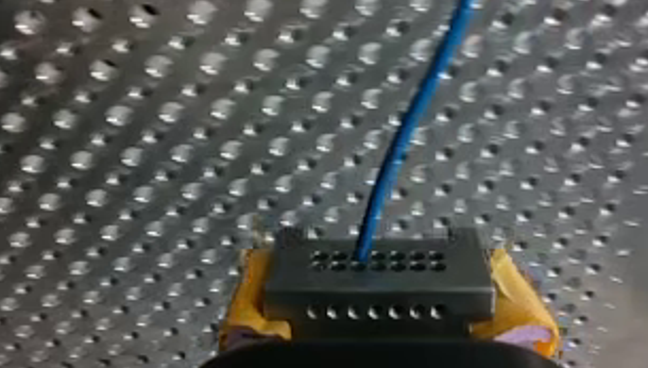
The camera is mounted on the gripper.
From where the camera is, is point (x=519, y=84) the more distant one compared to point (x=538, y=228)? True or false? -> False.
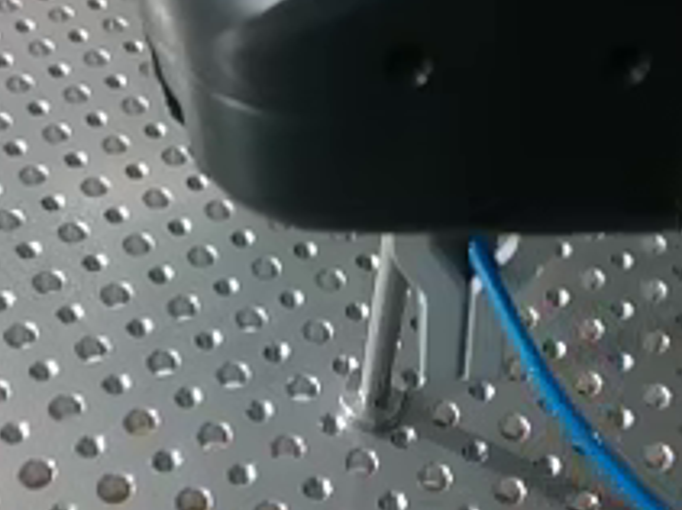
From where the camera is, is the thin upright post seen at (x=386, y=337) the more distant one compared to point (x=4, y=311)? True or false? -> False.
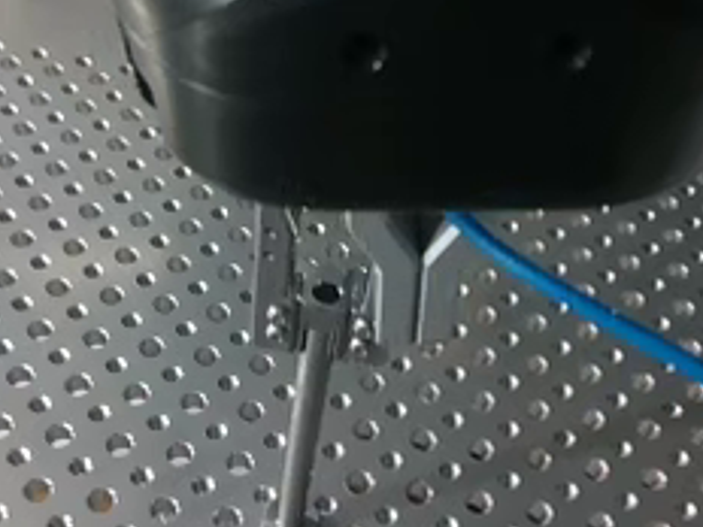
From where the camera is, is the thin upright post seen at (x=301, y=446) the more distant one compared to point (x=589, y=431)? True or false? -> False.
